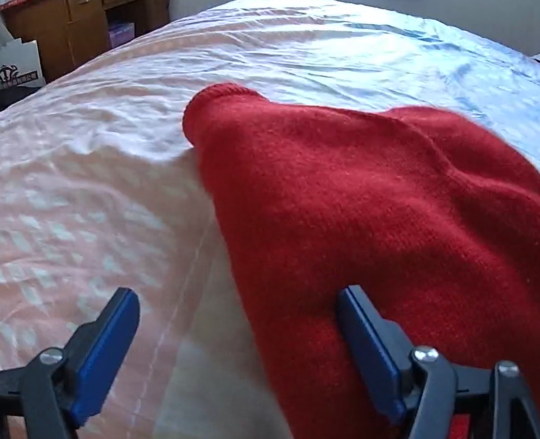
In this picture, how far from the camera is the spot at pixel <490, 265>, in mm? That's 116 mm.
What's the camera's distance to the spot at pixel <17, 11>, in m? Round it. Roughly 0.98 m from the viewpoint.
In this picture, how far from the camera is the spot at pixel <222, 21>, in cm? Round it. It's about 56 cm away.
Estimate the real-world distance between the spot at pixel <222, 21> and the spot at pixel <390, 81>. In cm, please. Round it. Close to 39 cm.
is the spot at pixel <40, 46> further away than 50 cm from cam yes
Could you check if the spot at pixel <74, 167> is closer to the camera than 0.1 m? no
